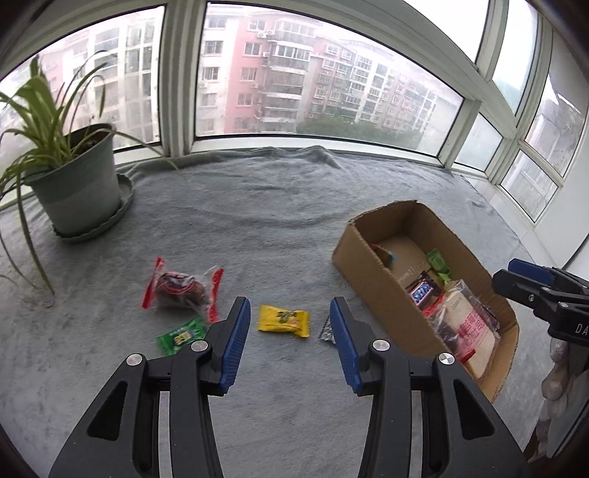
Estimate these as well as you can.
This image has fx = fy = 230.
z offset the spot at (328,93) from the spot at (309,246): 13.5cm
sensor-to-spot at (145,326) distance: 17.2cm
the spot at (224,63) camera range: 29.8cm
